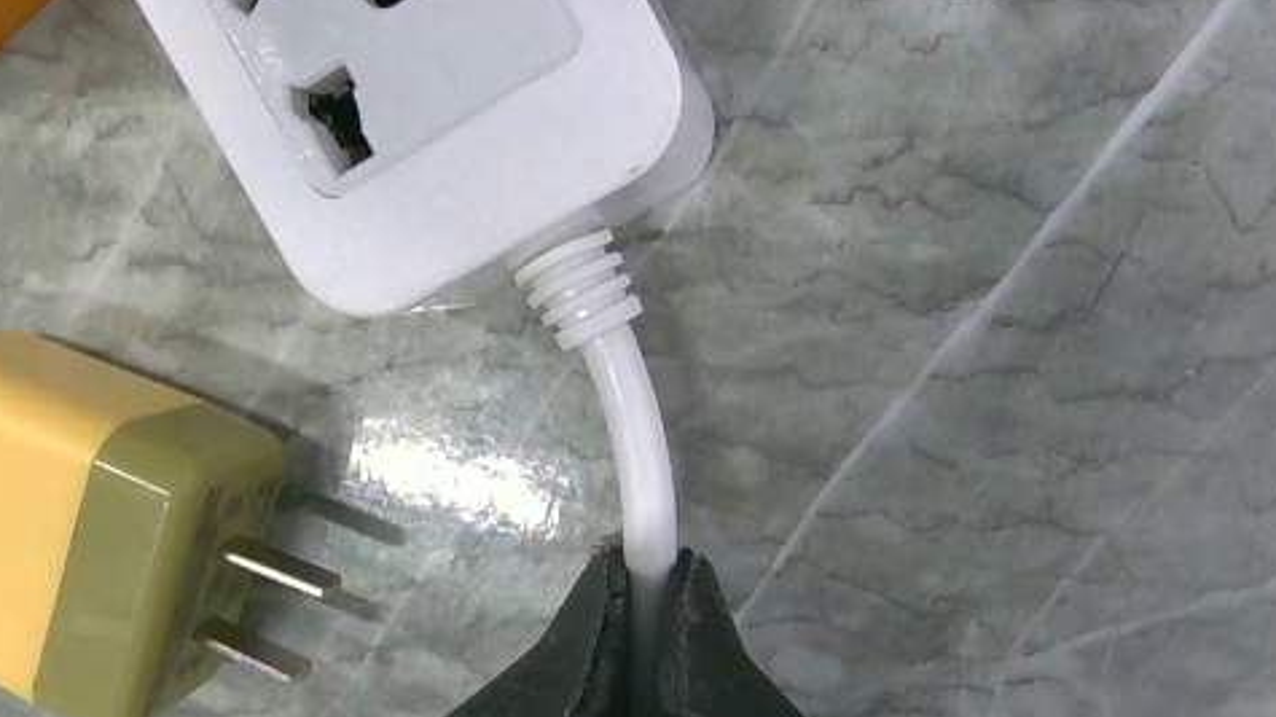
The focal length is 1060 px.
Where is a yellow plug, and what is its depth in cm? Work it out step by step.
Pixel: (57, 514)
Edges: (25, 697), (148, 379)
Size in the image = sqrt((148 - 25)**2 + (697 - 379)**2) = 341 px
Physical size ~ 4.4 cm
Depth = focal length * physical size / size in the image = 1060 * 4.4 / 341 = 13.7 cm
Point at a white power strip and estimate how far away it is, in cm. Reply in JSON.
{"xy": [439, 76], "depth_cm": 11.1}
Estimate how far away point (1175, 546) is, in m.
0.144
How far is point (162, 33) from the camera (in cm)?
11.3
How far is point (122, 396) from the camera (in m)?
0.139
